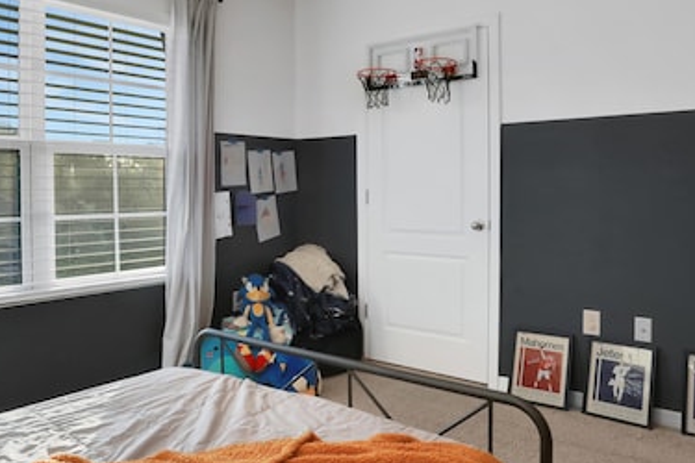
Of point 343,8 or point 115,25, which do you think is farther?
point 343,8

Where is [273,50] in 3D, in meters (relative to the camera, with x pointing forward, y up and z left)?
(4.18, 1.27, 0.52)

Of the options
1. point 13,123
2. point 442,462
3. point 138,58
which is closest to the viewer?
point 442,462

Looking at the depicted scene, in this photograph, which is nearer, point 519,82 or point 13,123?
point 13,123

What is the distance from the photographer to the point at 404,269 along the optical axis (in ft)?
13.2

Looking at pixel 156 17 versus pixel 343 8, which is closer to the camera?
pixel 156 17

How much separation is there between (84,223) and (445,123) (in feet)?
7.17

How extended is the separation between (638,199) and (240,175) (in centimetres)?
227

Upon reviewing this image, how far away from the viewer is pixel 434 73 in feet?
12.3

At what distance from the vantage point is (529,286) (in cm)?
359

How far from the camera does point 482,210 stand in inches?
146

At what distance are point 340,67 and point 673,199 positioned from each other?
7.12 ft

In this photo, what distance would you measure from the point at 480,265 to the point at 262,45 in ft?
6.69

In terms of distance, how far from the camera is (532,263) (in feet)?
11.7

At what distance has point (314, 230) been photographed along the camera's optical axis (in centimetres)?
439

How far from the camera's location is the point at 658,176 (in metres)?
3.20

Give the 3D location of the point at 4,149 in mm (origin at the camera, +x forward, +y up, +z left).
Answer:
(2732, 388, 1623)

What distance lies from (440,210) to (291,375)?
1.34 metres

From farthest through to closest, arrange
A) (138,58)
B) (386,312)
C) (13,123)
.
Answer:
(386,312)
(138,58)
(13,123)

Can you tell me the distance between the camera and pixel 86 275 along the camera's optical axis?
3.14 m

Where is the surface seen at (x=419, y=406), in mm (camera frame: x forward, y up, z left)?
(3399, -924, -371)

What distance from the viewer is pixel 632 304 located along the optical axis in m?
3.32

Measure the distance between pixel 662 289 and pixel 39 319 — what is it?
3.07m
